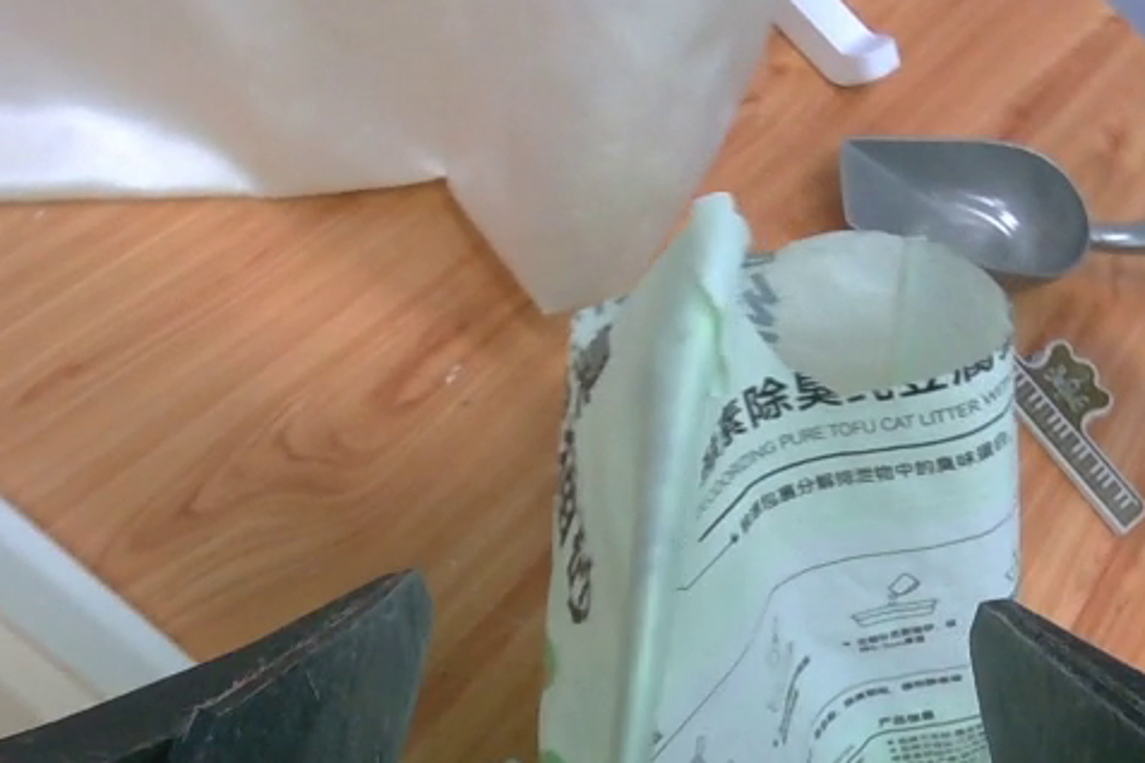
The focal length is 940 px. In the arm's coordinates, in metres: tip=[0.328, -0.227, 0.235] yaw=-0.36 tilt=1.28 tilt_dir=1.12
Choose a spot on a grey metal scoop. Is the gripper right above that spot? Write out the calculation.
Grey metal scoop: pixel (999, 202)
Spot straight below the gripper: (522, 756)
Offset right in the image ≈ 0.222 m
Offset up in the image ≈ 0.299 m
Image right, in the arm's axes = (cos(yaw), sin(yaw)) = (cos(-0.36), sin(-0.36)) = (0.936, -0.352)
Image up, in the arm's axes = (-sin(yaw), cos(yaw)) = (0.352, 0.936)
Move = offset right · image right + offset up · image up = 0.222 · (0.936, -0.352) + 0.299 · (0.352, 0.936) = (0.313, 0.202) m
Target = tip + move = (0.328, -0.227) + (0.313, 0.202) = (0.641, -0.025) m
Distance to move = √(0.313² + 0.202²) = 0.373 m
Lined up (within 0.02 m)? 0.373 ≥ 0.02, so no
